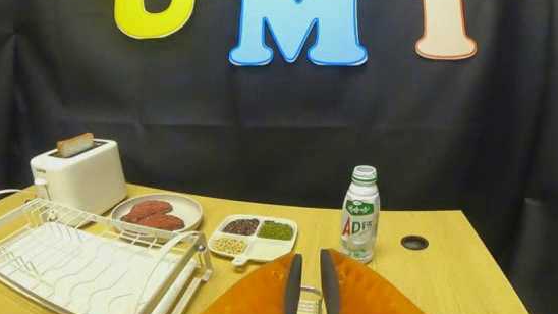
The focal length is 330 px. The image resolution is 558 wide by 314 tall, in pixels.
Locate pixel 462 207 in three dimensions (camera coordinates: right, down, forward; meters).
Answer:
(0.511, 0.178, 0.834)

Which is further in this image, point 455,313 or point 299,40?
point 299,40

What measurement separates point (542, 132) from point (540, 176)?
0.459 ft

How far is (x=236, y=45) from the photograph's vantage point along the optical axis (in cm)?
78.1

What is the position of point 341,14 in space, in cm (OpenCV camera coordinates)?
(14.6, -39.1, 72.5)

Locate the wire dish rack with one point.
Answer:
[81, 261]

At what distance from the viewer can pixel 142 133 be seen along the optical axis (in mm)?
889

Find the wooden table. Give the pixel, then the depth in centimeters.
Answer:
[469, 280], 47.0 centimeters

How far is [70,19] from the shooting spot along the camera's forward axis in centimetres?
78.2

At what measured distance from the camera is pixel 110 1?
76.5cm

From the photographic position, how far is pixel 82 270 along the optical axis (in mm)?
471

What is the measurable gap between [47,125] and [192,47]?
58.3cm

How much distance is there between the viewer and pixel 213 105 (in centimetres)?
84.3

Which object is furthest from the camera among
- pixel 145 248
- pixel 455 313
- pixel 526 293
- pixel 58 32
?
pixel 58 32

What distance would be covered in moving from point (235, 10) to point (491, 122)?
0.747 m

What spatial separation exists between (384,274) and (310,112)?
47.8 centimetres

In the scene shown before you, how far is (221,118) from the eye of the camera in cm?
85.2

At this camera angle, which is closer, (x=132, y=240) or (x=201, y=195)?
(x=132, y=240)

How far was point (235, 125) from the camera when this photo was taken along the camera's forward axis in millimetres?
854
